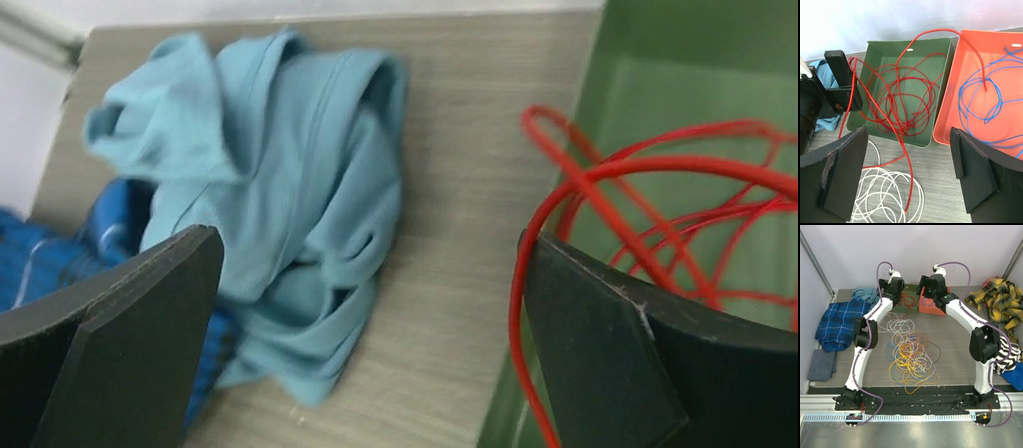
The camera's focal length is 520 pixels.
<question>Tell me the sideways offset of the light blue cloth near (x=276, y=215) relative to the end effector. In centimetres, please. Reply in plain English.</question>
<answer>Best guess: 4.3 centimetres to the left.</answer>
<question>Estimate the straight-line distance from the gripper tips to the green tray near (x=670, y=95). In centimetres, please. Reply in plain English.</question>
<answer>I'd put it at 15.8 centimetres.</answer>
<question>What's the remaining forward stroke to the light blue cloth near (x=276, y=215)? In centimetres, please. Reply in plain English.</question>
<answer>5.2 centimetres or so.</answer>
